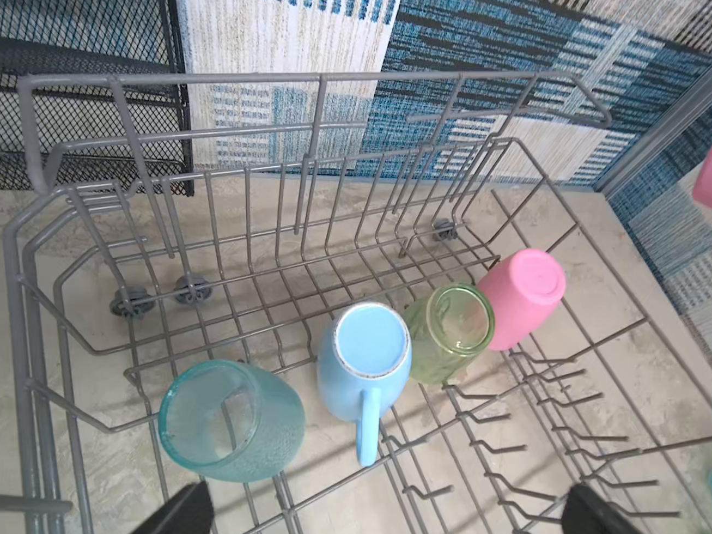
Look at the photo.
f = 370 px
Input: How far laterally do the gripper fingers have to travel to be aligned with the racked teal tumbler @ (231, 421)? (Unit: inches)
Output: left 3.4
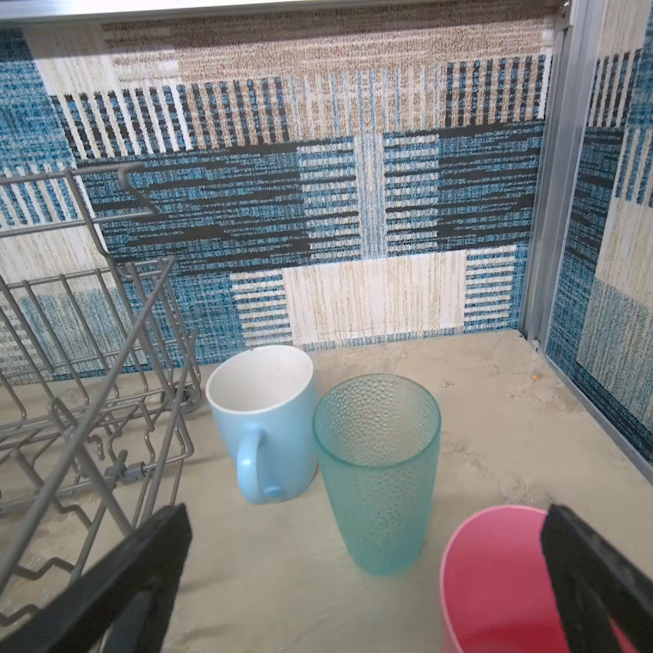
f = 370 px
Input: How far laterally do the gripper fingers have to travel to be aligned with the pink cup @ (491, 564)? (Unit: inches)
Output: right 2.6
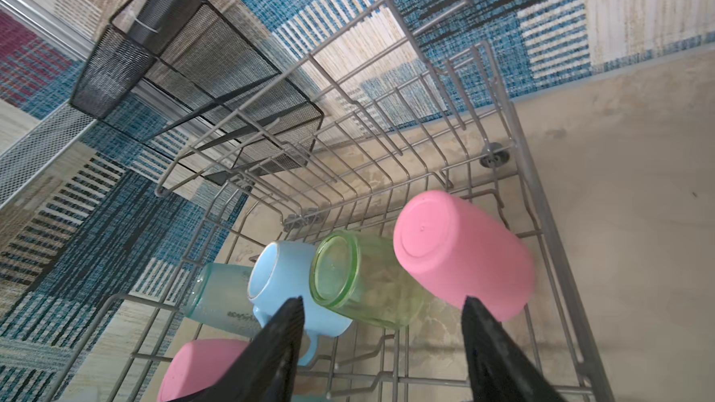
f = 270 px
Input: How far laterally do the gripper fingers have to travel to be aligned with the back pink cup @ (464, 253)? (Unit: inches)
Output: right 2.2
